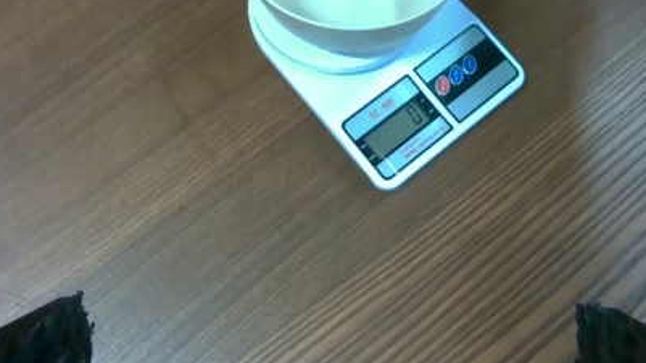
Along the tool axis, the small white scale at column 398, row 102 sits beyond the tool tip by 29.9 centimetres.
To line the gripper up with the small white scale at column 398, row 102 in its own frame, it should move 4.1 centimetres right and 7.4 centimetres down.
